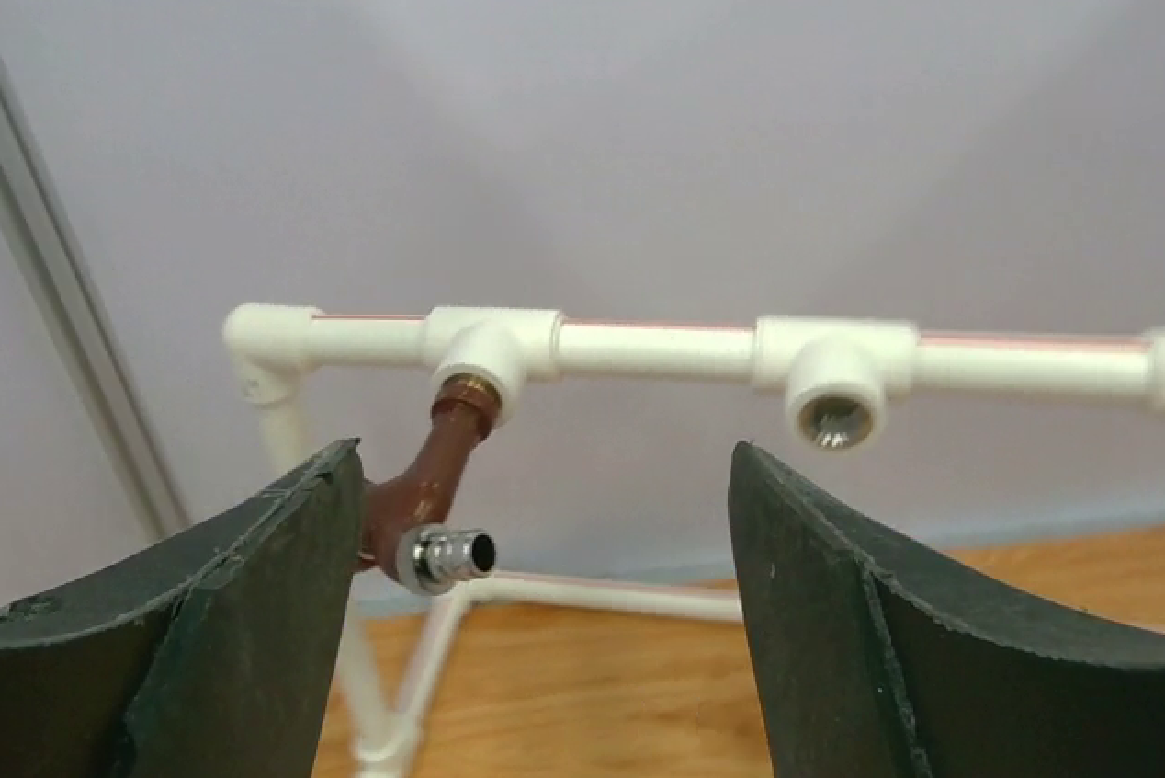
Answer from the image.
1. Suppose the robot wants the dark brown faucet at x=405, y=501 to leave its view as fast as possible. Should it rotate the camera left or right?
Right
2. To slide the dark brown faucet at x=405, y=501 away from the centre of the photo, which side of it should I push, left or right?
Right
